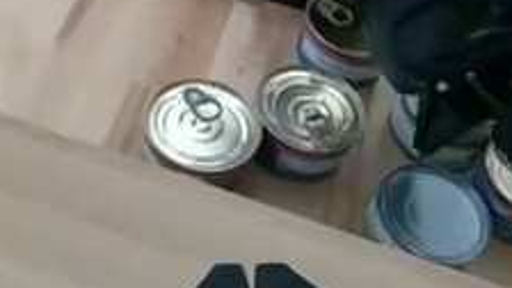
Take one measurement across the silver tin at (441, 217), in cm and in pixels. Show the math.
Physical span: about 9.3 cm
Endpoints: (375, 193), (490, 236)
Span in the image = sqrt((490 - 375)^2 + (236 - 193)^2) = 123 px
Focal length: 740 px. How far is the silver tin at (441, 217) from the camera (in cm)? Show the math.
Distance from the camera = focal length * physical span / span in the image = 740 * 9.3 / 123 = 56.0 cm
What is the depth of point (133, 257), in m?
0.35
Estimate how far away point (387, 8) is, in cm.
47.3
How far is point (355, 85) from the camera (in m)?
0.64
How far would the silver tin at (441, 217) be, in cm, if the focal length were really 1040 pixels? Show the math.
Distance from the camera = focal length * physical span / span in the image = 1040 * 9.3 / 123 = 78.6 cm
